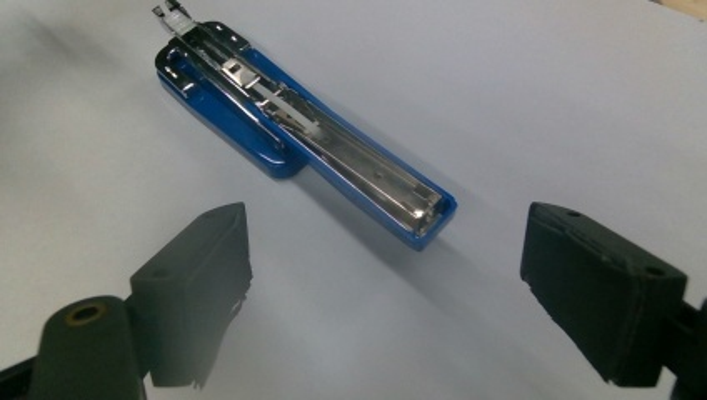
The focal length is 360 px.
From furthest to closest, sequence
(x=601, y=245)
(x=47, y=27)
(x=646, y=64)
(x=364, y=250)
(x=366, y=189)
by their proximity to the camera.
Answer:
(x=47, y=27)
(x=646, y=64)
(x=364, y=250)
(x=366, y=189)
(x=601, y=245)

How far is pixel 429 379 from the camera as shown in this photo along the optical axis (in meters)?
0.142

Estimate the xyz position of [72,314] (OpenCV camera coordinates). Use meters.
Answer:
(-0.047, 0.019, 0.061)

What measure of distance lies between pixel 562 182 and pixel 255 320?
0.517 feet

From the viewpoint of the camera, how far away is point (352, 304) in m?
0.160

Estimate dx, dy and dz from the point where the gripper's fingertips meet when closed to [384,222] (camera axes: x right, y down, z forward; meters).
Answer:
(0.004, 0.003, 0.035)

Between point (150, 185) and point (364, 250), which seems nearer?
point (364, 250)

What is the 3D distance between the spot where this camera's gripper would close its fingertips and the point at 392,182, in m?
0.036

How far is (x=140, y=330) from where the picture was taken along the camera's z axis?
0.209 ft

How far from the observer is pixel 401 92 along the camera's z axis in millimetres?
212

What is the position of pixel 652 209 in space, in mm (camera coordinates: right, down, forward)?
(135, 4, 162)

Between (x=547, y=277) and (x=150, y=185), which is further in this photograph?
(x=150, y=185)

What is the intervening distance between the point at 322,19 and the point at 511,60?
129 millimetres

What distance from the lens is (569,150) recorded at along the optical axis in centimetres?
18.1

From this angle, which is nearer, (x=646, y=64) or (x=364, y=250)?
(x=364, y=250)

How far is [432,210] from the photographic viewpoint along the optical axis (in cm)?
13.7

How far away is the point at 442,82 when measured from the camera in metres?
0.212

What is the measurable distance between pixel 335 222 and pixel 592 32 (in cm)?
19.1

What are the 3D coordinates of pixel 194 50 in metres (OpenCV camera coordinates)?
(-0.092, -0.087, 0.210)

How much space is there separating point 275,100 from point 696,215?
0.197m

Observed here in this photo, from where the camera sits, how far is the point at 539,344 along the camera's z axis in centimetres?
14.3

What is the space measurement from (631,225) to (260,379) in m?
0.174

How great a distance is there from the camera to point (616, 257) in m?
0.069

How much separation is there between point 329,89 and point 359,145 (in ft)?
0.259

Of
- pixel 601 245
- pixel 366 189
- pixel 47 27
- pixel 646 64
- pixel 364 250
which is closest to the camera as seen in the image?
pixel 601 245

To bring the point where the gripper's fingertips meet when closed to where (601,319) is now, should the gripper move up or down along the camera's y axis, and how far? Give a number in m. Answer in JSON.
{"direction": "down", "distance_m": 0.017}

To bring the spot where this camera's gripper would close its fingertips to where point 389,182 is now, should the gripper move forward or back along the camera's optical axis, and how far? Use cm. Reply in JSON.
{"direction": "forward", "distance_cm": 3.4}
